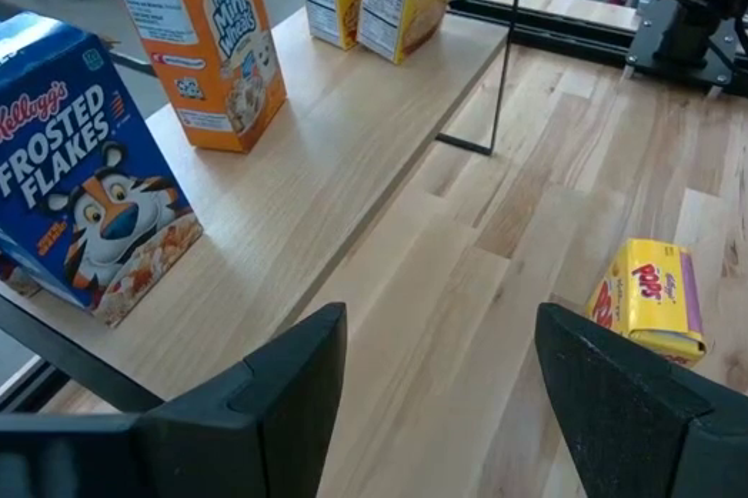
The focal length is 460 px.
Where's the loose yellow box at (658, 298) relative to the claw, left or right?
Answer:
right
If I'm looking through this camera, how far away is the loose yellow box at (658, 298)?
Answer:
26.1 centimetres
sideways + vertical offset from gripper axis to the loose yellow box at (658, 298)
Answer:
13.3 centimetres right, then 6.2 centimetres down
